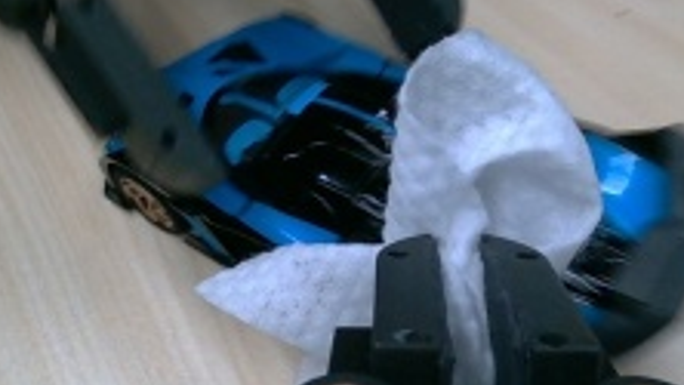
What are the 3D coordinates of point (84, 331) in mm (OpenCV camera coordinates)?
(-60, 33, 160)

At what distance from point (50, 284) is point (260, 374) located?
0.199 feet

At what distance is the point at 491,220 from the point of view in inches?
5.10

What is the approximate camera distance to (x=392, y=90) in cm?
16.9

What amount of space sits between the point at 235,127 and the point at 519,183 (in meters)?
0.073

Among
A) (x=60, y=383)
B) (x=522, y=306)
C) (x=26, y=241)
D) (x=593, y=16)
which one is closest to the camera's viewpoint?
(x=522, y=306)

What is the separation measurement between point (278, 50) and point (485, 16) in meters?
0.079

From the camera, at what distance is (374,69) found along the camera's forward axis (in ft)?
0.574

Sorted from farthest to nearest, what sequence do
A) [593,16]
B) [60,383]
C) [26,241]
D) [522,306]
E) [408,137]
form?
[593,16] → [26,241] → [60,383] → [408,137] → [522,306]

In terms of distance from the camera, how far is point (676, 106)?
18.8cm

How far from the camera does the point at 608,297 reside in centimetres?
10.2

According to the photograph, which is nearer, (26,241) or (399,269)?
(399,269)

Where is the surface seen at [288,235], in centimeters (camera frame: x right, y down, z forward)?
(-1.1, 1.0, 14.6)

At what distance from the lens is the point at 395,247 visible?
0.097 meters

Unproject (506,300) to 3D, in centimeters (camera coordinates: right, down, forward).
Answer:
(2.1, 1.4, 8.3)

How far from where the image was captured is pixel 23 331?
16.1 cm

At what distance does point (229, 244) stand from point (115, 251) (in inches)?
1.46

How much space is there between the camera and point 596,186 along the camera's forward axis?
0.119m

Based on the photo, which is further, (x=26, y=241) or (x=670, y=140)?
(x=26, y=241)

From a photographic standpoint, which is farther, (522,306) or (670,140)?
(670,140)

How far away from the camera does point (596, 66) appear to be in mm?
202

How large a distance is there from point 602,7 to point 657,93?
4.4 centimetres

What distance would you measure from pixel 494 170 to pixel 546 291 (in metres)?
0.041
